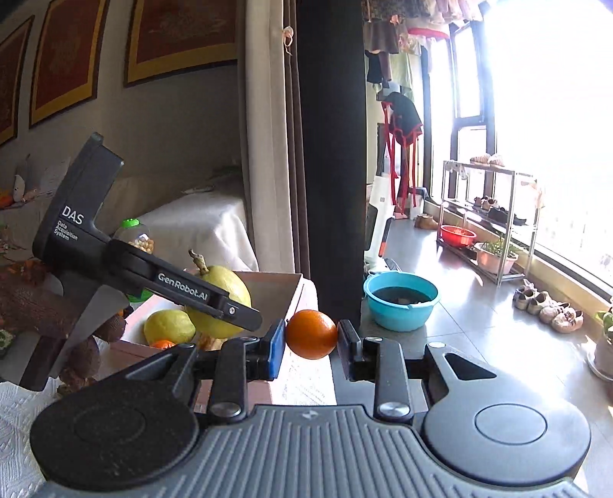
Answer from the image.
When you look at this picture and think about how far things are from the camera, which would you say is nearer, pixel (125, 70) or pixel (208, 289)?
pixel (208, 289)
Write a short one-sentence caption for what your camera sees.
A gripper holds a round fruit in a bright room while a second device reaches toward a box of fruit.
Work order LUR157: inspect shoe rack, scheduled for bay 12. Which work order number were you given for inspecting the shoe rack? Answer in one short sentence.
The work order number is LUR157.
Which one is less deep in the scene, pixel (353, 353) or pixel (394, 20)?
pixel (353, 353)
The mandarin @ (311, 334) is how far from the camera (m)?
0.125
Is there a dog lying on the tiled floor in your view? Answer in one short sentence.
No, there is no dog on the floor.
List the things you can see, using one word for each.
Gripper, orange, pears, box, curtain, basins, shoes, rack, plants, clothes, windows, pictures
